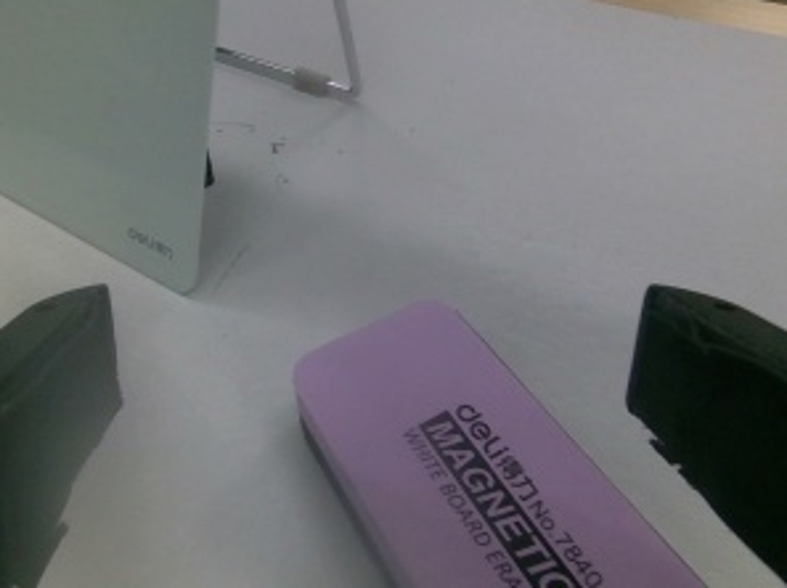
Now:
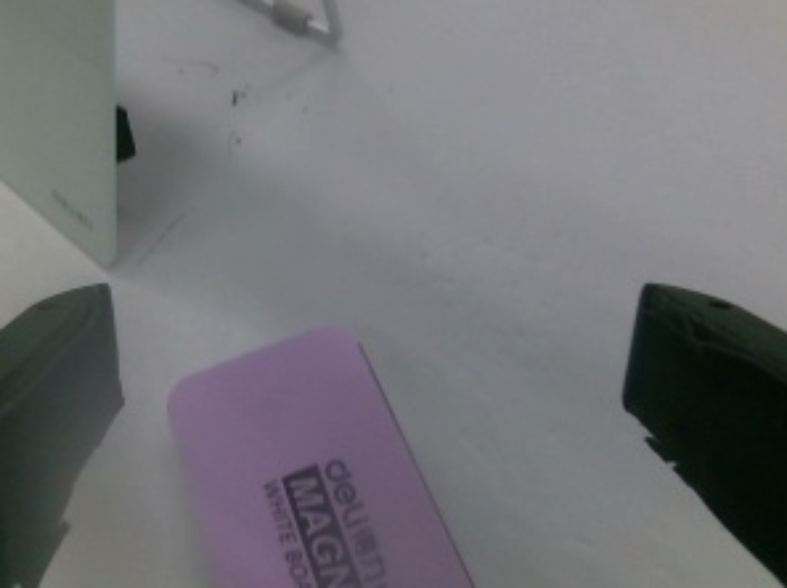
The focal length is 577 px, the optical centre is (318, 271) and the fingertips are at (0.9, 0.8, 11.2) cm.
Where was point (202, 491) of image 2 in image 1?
[346, 446]
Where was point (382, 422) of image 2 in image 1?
[496, 369]
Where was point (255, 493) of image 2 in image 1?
[397, 441]
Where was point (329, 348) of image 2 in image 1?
[433, 315]
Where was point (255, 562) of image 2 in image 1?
[413, 498]
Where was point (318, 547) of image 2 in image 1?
[469, 478]
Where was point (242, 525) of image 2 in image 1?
[392, 470]
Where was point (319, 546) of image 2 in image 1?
[470, 478]
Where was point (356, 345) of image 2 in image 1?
[454, 312]
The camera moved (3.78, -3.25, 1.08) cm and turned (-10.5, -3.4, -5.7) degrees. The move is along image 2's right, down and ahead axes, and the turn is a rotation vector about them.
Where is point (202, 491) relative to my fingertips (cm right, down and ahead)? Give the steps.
Same point in image 1: (346, 446)
Lens distortion: small
Without the rotation = (346, 446) rotated by (10.5, 3.4, 5.7) degrees = (367, 340)
Parallax in x = 367 - 202 = 165 px
Pixels from centre = 367 - 318 = 49 px
Depth = (focal length · move right - pixels from centre · move ahead) / parallax = (577 · 3.78 - 49 · 1.08) / 165 = (2181.06 - 52.92) / 165 = 2128.14 / 165 = 12.9 cm
Right of the camera = (x - centre x) · depth / focal length = (202 - 318) · 12.9 / 577 = -2.6 cm
Down from the camera = (y - centre y) · depth / focal length = (491 - 271) · 12.9 / 577 = 4.9 cm
From the fingertips = (right, down, depth) - fingertips = (-2.6, 4.9, 12.9) - (0.9, 0.8, 11.2) = (-3.5, 4.1, 1.7) cm
Would closing now pinch that exact spot? no
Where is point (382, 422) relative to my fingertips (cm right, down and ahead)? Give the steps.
Same point in image 1: (496, 369)
Lens distortion: small
Without the rotation = (496, 369) rotated by (10.5, 3.4, 5.7) degrees = (525, 282)
Parallax in x = 525 - 382 = 143 px
Pixels from centre = 525 - 318 = 207 px
Depth = (focal length · move right - pixels from centre · move ahead) / parallax = (577 · 3.78 - 207 · 1.08) / 143 = (2181.06 - 223.56) / 143 = 1957.5 / 143 = 13.7 cm
Right of the camera = (x - centre x) · depth / focal length = (382 - 318) · 13.7 / 577 = 1.5 cm
Down from the camera = (y - centre y) · depth / focal length = (422 - 271) · 13.7 / 577 = 3.6 cm
From the fingertips = (right, down, depth) - fingertips = (1.5, 3.6, 13.7) - (0.9, 0.8, 11.2) = (0.6, 2.8, 2.5) cm
Would closing now pinch that exact spot? no
